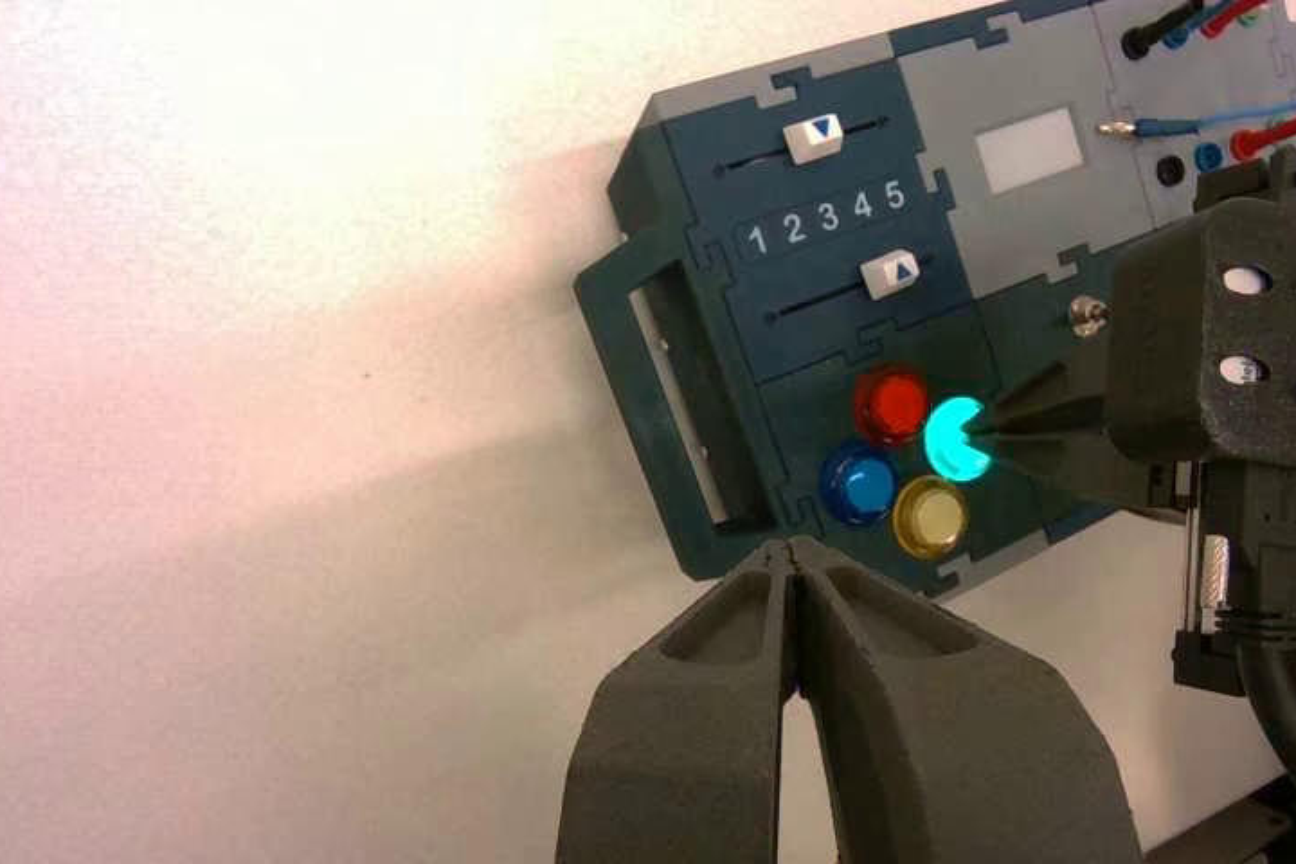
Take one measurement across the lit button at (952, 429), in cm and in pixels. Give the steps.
True size ≈ 3.4 cm
Edges: (946, 400), (963, 482)
Size in the image = √((963 − 946)² + (482 − 400)²) = 84 px
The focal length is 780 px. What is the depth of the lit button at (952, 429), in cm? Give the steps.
Depth = focal length × true size ÷ size in the image = 780 × 3.4 ÷ 84 = 31.6 cm
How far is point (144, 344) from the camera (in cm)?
29.0
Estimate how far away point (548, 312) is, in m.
0.333
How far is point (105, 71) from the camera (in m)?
0.279
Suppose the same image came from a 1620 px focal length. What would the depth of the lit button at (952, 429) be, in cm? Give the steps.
Depth = focal length × true size ÷ size in the image = 1620 × 3.4 ÷ 84 = 65.6 cm
